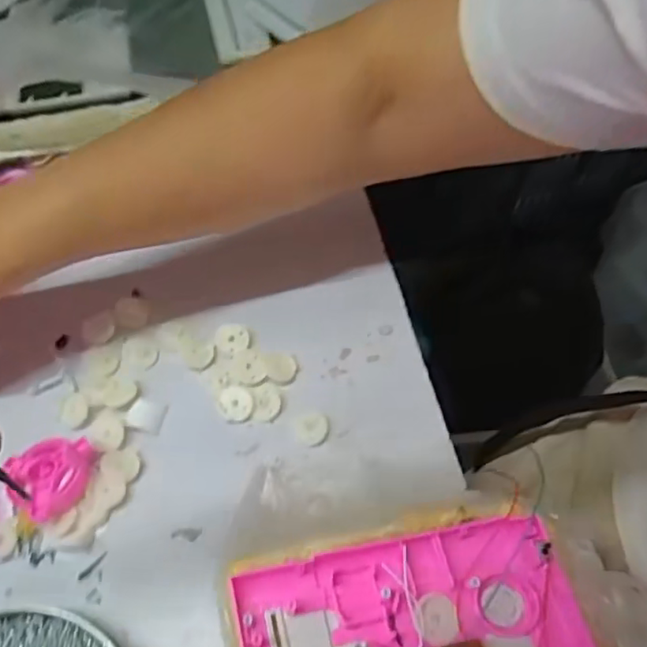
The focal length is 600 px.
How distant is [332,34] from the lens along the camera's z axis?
1.110 feet

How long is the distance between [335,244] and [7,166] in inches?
10.59

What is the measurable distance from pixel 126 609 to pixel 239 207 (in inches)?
9.25

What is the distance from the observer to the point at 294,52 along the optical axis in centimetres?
33.6

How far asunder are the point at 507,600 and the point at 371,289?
22.3 centimetres

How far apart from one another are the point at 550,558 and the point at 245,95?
281mm

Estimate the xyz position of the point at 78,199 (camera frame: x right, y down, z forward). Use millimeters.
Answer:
(-128, -61, 314)

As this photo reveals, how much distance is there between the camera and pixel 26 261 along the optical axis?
31.6cm

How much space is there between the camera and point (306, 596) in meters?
0.282

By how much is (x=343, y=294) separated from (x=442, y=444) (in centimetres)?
12.7

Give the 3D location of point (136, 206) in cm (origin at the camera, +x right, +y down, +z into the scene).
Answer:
(-10.0, -5.9, 32.2)

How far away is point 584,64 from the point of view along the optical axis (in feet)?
0.877

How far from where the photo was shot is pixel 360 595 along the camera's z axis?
28.5 cm

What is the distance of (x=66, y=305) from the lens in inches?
16.33

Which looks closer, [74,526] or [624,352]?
[74,526]

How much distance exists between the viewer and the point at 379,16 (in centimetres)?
33.0

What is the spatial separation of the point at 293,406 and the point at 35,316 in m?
0.196

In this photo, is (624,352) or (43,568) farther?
(624,352)

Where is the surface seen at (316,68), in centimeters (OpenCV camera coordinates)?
(-0.7, -12.5, 33.5)

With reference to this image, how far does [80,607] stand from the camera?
301mm
